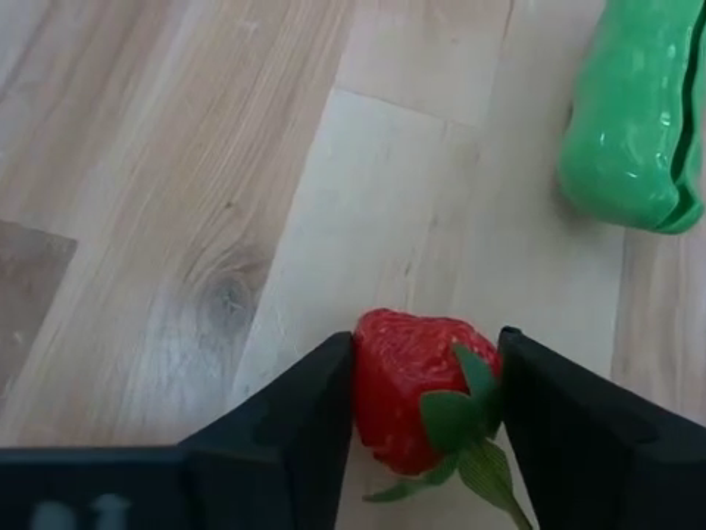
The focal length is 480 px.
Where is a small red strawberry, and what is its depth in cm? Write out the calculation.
Position in the image: (427, 362)
Opposite edges: (360, 432), (499, 411)
Apparent size = √((499 - 360)² + (432 - 411)²) = 141 px
Physical size ≈ 2.8 cm
Depth = focal length × physical size / apparent size = 480 × 2.8 / 141 = 9.5 cm
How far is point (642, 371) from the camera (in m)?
0.119
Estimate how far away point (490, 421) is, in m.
0.093
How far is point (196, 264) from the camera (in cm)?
11.2
